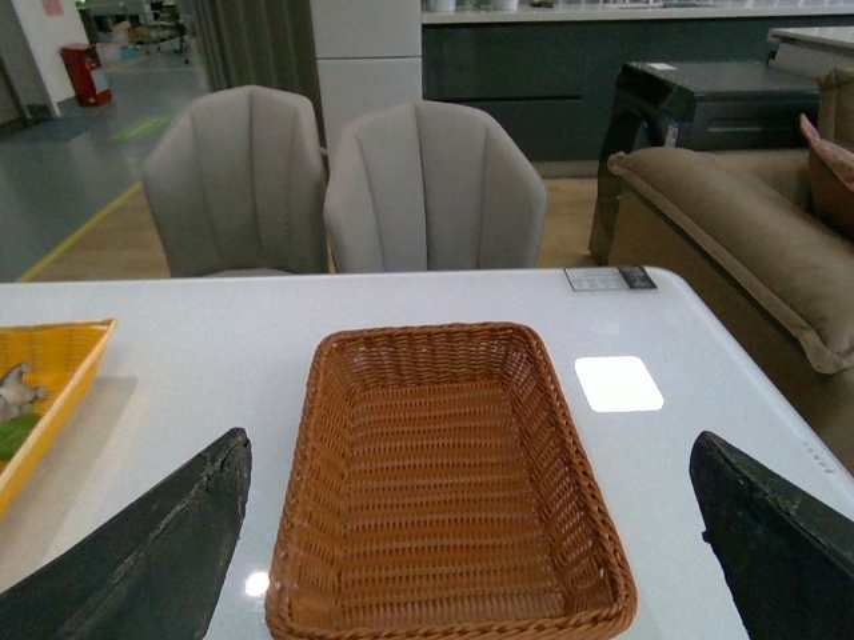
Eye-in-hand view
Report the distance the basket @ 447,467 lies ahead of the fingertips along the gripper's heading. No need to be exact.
30 centimetres

